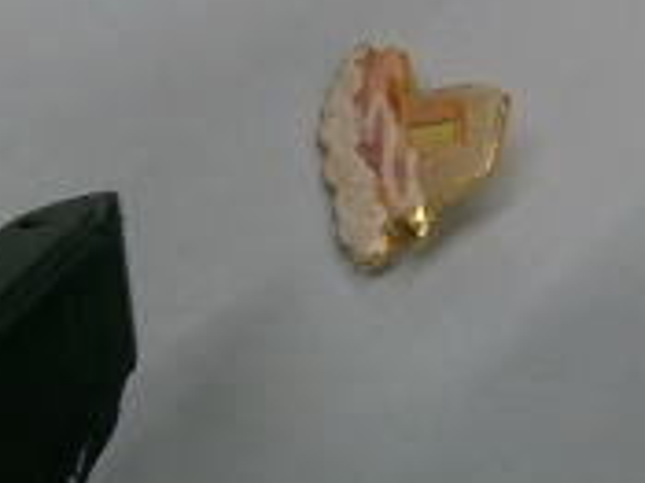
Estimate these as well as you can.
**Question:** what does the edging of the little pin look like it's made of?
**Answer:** shiny gold-coloured metal

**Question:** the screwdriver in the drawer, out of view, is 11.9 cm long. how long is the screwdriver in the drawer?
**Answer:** the screwdriver is 11.9 cm long.

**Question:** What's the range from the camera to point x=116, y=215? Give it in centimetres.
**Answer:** 8.8

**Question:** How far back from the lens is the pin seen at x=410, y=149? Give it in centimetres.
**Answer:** 12.3

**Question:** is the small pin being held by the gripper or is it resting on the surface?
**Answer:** it's resting on the surface, not being held.

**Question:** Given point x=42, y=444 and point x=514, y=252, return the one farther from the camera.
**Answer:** point x=514, y=252

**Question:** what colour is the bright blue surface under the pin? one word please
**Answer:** grey

